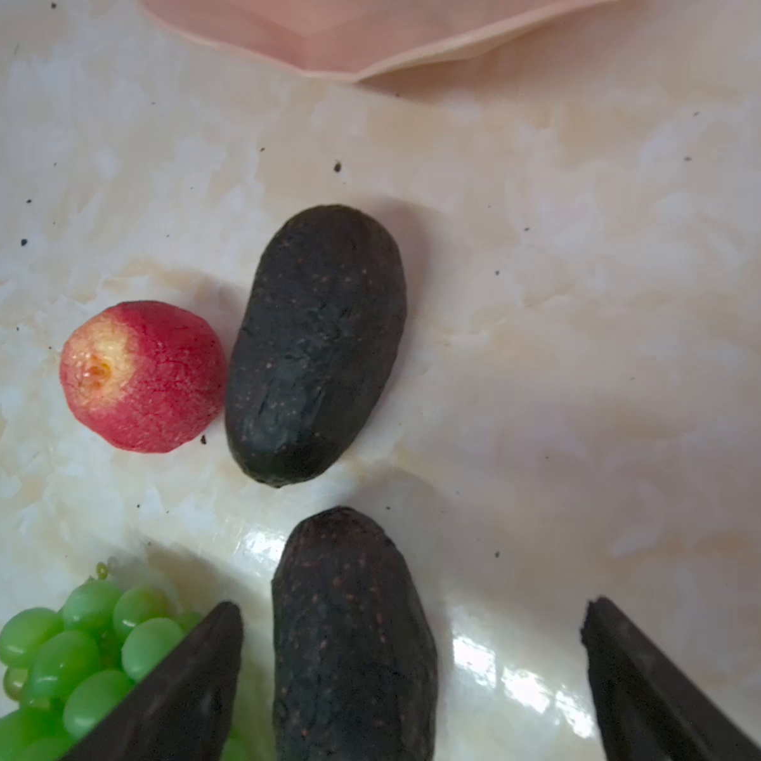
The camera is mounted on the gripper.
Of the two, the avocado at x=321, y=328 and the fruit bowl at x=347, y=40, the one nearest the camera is the avocado.
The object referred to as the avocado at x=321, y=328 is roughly 8.9 cm long.
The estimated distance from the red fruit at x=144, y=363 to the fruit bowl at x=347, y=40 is 12.8 cm.
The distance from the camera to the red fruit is 14.1 cm.
